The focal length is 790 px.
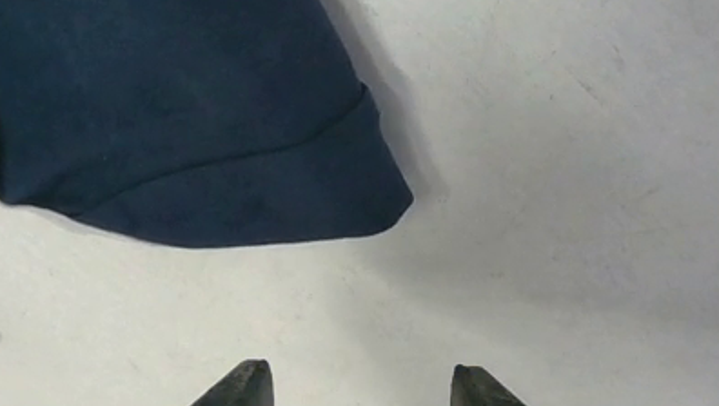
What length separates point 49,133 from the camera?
0.167m

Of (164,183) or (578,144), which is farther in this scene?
(164,183)

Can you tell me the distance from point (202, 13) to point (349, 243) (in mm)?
57

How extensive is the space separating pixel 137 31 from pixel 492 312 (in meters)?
0.092

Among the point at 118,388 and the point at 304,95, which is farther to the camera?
the point at 118,388

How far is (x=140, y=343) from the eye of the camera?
20.9 centimetres

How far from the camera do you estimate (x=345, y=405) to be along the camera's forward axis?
0.202 meters

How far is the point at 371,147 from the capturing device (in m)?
0.154

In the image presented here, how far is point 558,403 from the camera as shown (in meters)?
0.184

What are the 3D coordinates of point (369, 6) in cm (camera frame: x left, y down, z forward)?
(-0.2, -3.4, 14.0)

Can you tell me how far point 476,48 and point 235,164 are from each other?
5.4cm

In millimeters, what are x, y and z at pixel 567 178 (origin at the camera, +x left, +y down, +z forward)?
(-39, -4, 149)

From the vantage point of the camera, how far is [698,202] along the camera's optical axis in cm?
14.5

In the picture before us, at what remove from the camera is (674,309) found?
16.0cm

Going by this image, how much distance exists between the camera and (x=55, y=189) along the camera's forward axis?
17.6cm

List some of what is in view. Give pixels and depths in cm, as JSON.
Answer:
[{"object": "underwear", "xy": [66, 53], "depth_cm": 15.6}]

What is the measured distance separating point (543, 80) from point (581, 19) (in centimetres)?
1.2
